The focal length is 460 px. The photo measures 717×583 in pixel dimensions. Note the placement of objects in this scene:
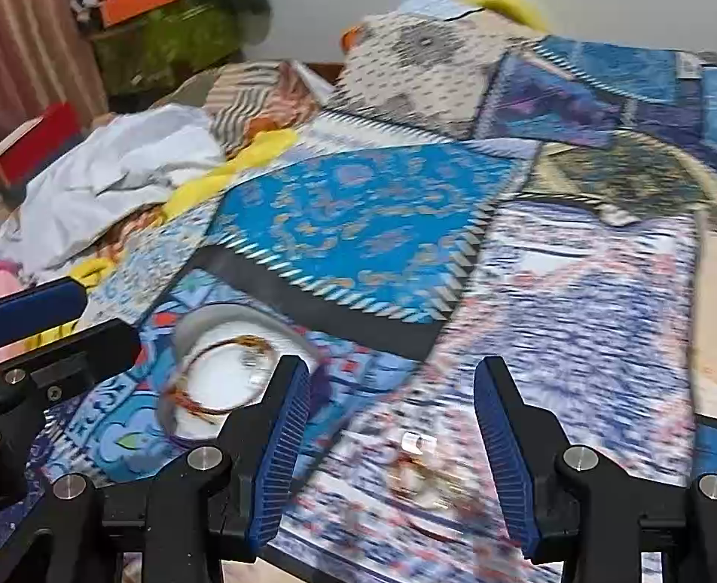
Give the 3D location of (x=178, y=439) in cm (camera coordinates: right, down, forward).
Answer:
(-9.6, 8.0, 22.7)

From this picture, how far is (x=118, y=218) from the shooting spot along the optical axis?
68.4 cm

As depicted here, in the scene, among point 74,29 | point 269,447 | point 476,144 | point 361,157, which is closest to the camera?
point 269,447

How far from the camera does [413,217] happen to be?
361mm

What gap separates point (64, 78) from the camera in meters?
1.401

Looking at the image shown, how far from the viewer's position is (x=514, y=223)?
34.1cm

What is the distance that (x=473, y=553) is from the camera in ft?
0.538

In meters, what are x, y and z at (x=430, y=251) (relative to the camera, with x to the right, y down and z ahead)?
(0.053, -0.029, 0.338)

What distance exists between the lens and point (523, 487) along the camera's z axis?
73mm

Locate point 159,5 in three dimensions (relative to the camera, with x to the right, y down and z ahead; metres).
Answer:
(-0.678, -0.923, 1.224)

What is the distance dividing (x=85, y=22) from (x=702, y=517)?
192.4 cm

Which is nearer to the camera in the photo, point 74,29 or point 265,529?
point 265,529

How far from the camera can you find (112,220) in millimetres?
680

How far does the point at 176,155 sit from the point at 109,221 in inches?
8.50

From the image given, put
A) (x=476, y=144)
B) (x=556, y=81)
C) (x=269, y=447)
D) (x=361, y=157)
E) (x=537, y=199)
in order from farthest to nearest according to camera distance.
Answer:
(x=556, y=81)
(x=476, y=144)
(x=361, y=157)
(x=537, y=199)
(x=269, y=447)

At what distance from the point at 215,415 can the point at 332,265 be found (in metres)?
0.153

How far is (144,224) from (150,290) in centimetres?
35.9

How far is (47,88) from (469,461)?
1922 mm

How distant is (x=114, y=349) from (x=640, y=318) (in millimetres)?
256

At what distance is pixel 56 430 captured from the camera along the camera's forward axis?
271 millimetres

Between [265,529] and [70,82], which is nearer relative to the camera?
[265,529]

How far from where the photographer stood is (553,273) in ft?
0.970

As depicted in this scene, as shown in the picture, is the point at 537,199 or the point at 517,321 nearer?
the point at 517,321
